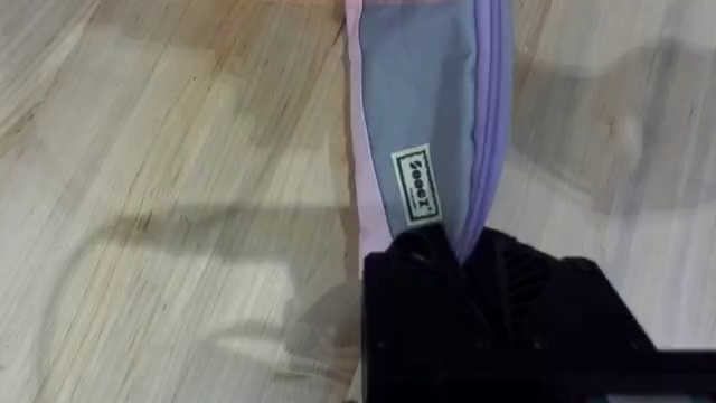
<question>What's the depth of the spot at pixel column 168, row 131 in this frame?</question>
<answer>24.4 cm</answer>
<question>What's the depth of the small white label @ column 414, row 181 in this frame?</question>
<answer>20.1 cm</answer>
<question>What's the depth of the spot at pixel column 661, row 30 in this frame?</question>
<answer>32.5 cm</answer>
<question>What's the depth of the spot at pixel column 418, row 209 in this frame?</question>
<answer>20.0 cm</answer>
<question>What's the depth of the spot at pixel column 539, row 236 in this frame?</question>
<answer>28.0 cm</answer>
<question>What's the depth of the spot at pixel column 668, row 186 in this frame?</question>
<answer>30.6 cm</answer>
